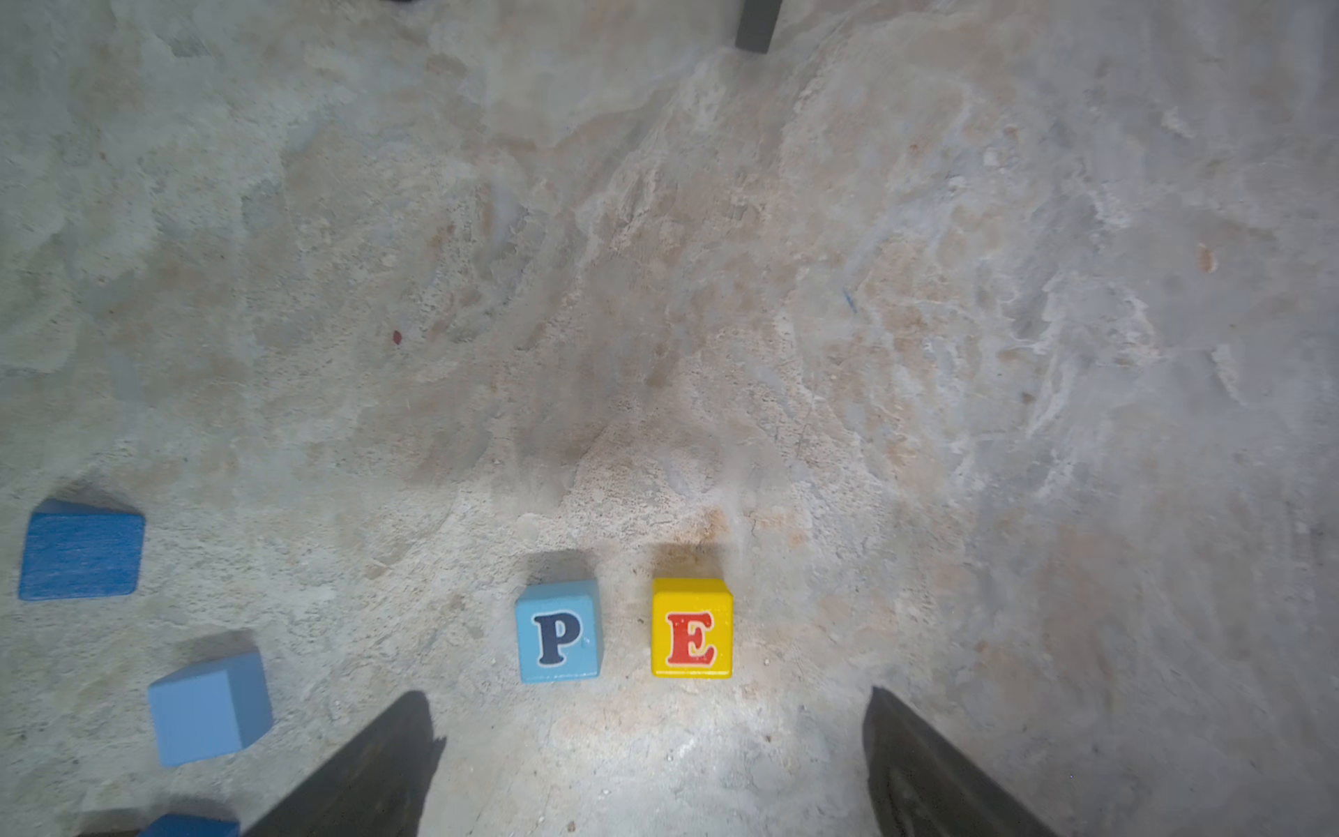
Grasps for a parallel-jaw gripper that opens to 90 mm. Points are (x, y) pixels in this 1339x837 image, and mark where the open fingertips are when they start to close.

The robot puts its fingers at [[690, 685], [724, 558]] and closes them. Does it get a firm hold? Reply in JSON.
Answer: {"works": true}

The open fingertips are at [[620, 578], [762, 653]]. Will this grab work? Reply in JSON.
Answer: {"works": true}

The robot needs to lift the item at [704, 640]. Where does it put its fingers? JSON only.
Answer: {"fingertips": [[624, 619], [755, 619]]}

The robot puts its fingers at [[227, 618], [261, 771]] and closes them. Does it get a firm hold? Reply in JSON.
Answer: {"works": true}

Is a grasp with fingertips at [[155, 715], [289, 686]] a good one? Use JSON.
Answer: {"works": true}

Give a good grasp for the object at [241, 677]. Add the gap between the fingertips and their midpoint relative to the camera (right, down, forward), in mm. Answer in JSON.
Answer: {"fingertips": [[197, 604], [255, 794]], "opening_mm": 72, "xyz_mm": [-163, 94, 178]}

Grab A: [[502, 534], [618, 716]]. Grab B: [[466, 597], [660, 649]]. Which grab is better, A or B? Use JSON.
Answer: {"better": "A", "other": "blocked"}

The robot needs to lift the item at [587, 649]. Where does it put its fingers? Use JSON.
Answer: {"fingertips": [[497, 627], [629, 620]]}

